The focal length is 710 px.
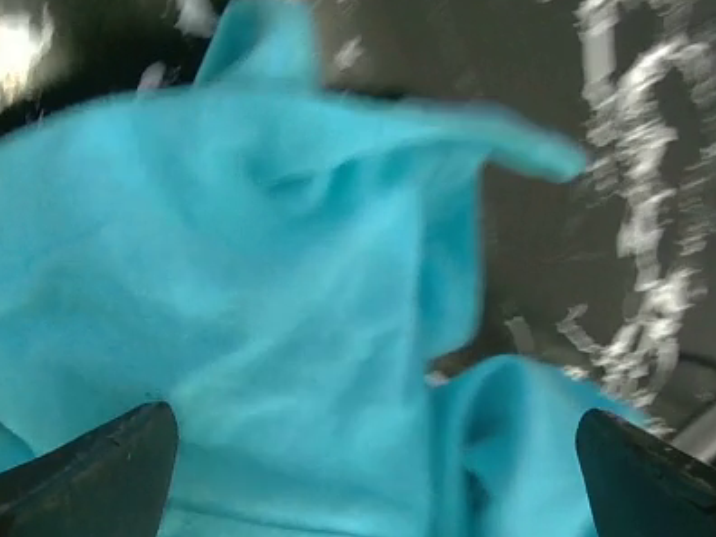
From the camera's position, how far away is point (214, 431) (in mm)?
153

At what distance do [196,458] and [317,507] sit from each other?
0.030m

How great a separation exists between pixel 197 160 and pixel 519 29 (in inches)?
5.25

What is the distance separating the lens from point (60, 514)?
96 mm

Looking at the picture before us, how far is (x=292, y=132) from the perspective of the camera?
15.7 cm

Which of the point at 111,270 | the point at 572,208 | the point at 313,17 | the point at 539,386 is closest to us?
the point at 111,270

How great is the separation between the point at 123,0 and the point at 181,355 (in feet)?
0.279

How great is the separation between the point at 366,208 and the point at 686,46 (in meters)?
0.190

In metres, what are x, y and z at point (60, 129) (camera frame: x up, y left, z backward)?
(0.027, 0.059, -0.145)

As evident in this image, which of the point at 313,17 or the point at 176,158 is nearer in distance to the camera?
the point at 176,158

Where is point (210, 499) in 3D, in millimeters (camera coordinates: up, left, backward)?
(-51, 32, -152)

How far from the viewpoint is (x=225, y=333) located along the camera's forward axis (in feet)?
0.499

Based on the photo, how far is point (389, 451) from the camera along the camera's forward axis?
0.544 ft

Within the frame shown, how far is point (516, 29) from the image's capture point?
0.775ft

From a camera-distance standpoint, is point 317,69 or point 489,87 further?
point 489,87

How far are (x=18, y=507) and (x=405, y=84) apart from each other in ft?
0.551

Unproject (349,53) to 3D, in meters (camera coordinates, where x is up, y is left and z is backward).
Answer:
(0.061, 0.002, -0.207)

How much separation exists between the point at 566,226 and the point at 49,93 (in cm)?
19.2

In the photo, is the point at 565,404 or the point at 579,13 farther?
the point at 579,13

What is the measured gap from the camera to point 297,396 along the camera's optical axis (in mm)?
159

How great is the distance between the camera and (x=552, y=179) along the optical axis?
265mm

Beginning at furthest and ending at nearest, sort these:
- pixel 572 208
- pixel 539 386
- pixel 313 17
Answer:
1. pixel 572 208
2. pixel 313 17
3. pixel 539 386

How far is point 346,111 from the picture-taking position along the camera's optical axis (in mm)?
161
